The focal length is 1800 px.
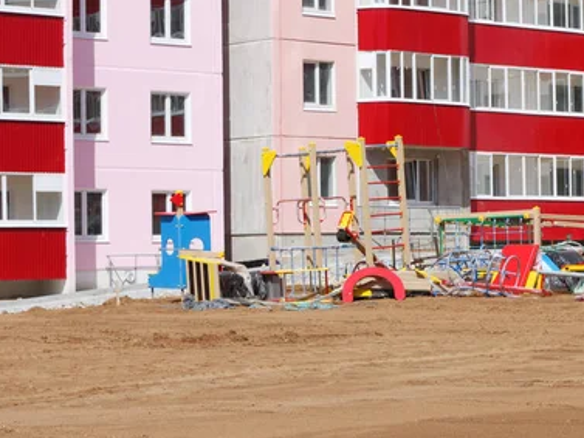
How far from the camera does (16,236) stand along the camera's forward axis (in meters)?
46.4

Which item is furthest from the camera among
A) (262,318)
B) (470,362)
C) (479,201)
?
(479,201)

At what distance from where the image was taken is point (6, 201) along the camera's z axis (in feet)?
152

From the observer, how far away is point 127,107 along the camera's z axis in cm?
5056

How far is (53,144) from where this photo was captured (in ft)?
155

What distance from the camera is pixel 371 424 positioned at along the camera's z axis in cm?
1368

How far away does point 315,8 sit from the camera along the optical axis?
54272 millimetres

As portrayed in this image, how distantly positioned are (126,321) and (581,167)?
34.2 meters

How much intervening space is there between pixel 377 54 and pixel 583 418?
136ft

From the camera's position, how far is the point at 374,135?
179 ft

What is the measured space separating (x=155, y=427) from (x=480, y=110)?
45.4 meters

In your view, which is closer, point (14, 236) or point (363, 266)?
point (363, 266)

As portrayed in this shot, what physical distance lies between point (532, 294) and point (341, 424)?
22.1 metres

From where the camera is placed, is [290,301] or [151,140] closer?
[290,301]

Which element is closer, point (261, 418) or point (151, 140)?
point (261, 418)

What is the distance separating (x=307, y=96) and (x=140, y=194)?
662cm

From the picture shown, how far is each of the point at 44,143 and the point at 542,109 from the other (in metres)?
20.4

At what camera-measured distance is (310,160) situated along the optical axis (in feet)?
122

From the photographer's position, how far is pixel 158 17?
51.5m

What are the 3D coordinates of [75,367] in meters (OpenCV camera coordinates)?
(-2.46, 1.69, 20.59)

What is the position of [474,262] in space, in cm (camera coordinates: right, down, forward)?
(374, 89, 3684)

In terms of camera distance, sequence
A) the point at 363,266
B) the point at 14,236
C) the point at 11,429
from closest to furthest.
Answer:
the point at 11,429 → the point at 363,266 → the point at 14,236

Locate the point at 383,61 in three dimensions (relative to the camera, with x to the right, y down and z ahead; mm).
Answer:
(2779, -4807, 54837)
